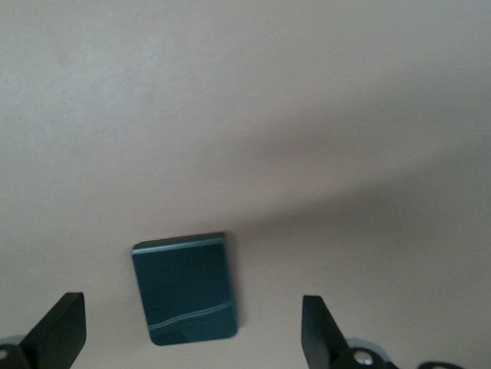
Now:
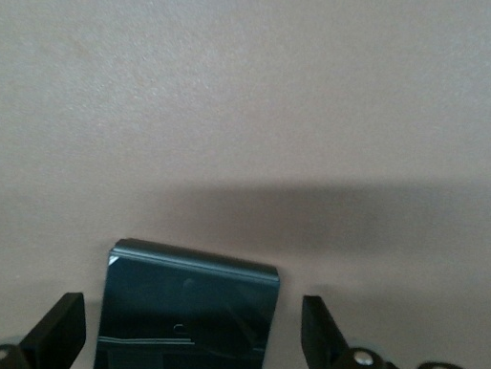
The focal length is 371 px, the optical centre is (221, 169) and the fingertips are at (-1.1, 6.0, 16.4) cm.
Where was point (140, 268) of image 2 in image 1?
[160, 260]
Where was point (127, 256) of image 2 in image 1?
[147, 252]
